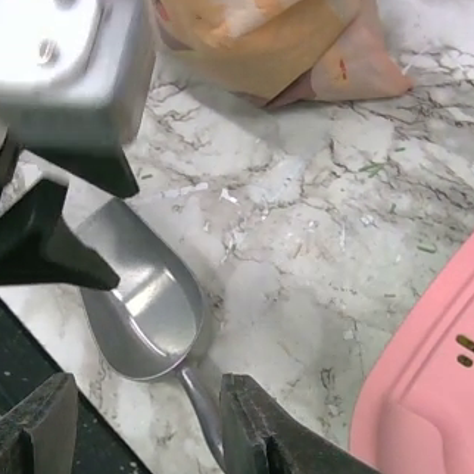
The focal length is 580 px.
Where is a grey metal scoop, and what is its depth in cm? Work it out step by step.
Pixel: (150, 324)
Edges: (107, 361), (207, 311)
Apparent size = sqrt((207 - 107)**2 + (361 - 311)**2) = 112 px
Physical size ~ 7.4 cm
Depth = focal length * physical size / apparent size = 580 * 7.4 / 112 = 38.3 cm
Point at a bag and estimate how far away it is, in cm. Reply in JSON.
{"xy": [281, 30], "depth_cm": 31.8}
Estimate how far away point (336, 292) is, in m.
0.359
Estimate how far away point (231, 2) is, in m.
0.309
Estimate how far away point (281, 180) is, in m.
0.392
